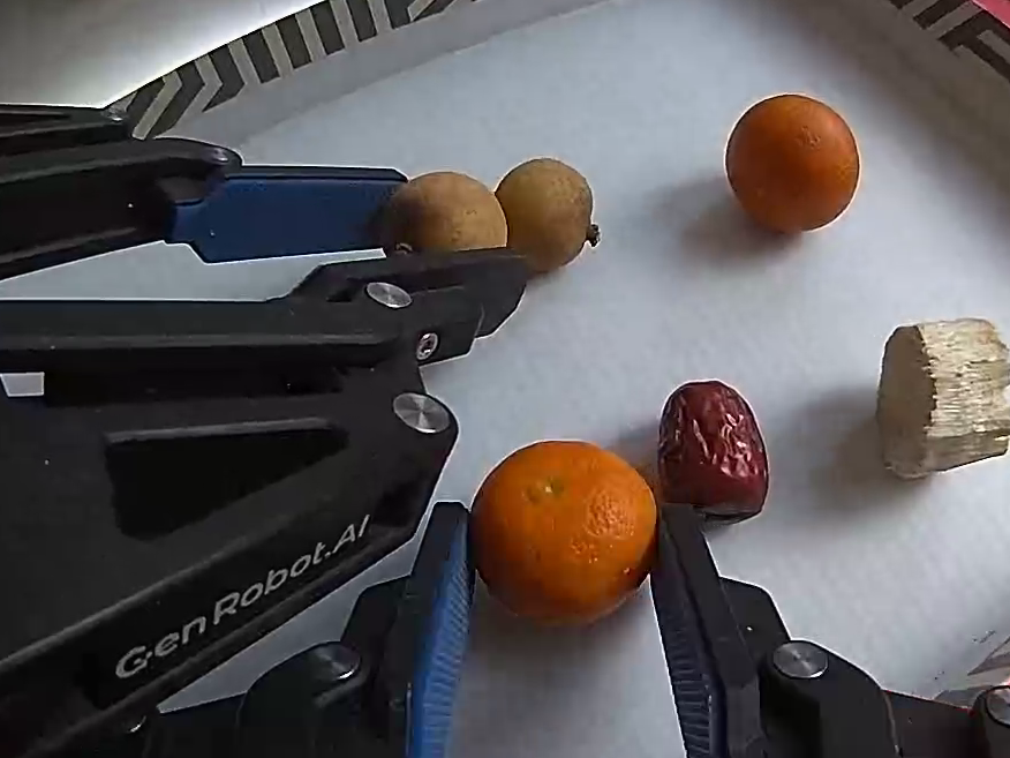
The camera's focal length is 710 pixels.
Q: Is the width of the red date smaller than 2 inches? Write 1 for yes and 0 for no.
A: 1
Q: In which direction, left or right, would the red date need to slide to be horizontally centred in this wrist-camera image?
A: left
